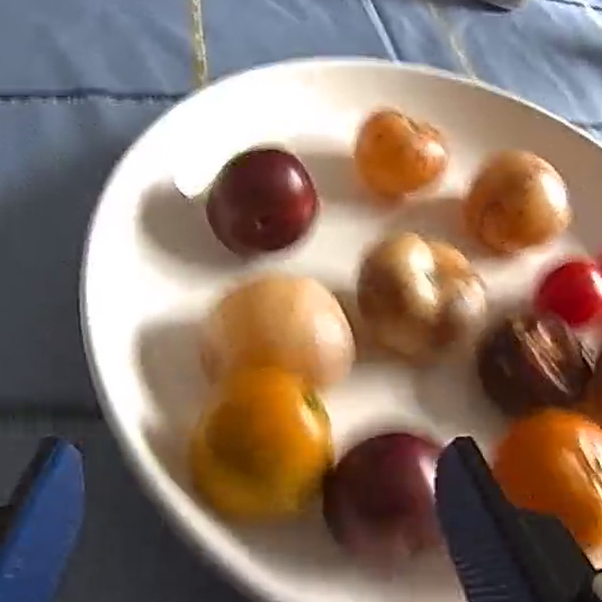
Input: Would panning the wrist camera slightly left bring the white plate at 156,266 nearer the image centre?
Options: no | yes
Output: yes
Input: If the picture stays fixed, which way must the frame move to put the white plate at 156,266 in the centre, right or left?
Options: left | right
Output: left
